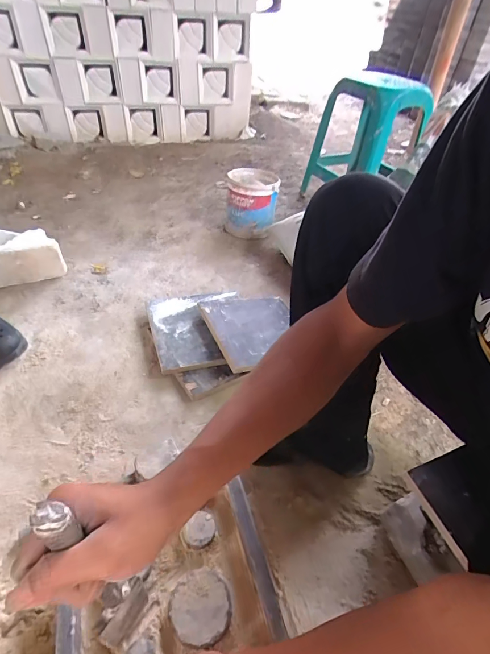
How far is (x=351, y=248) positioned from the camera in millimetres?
526

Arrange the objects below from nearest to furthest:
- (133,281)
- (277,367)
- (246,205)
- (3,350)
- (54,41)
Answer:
(277,367) < (3,350) < (133,281) < (246,205) < (54,41)

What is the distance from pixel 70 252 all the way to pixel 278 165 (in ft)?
4.20

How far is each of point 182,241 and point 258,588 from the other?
1052 mm

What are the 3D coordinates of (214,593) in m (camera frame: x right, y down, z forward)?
(-0.037, 0.318, 0.442)

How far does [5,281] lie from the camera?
38.15 inches

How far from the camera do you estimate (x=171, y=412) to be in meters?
0.76

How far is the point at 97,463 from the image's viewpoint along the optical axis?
668mm

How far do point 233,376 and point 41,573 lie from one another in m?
0.61

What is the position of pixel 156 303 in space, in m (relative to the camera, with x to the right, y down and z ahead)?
(-0.224, -0.060, 0.940)

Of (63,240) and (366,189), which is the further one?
(63,240)

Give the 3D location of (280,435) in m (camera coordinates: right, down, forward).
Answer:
(0.033, 0.102, 0.349)

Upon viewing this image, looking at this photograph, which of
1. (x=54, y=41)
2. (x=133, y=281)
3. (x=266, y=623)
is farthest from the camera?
(x=54, y=41)

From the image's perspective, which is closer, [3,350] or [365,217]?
[365,217]

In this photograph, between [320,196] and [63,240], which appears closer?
[320,196]

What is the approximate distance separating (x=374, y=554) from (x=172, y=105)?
2.39 m

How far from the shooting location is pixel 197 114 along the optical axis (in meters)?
2.25

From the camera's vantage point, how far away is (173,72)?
2.09 m

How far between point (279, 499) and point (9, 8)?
1871mm

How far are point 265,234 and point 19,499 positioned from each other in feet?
3.38

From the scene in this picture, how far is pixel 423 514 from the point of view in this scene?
53.7cm

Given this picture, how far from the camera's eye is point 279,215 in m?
1.55

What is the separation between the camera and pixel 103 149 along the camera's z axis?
1.93 meters
